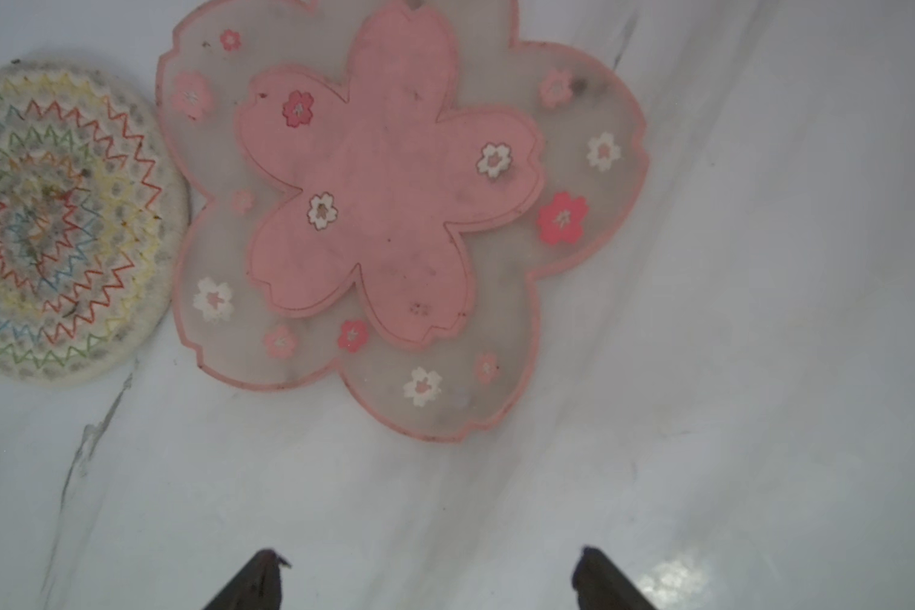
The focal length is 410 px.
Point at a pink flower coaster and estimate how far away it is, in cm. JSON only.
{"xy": [413, 160], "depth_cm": 13.0}
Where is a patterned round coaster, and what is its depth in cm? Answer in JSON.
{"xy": [58, 198], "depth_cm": 14.0}
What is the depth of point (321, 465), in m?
0.135
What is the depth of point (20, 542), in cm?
15.0
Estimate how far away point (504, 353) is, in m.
0.127
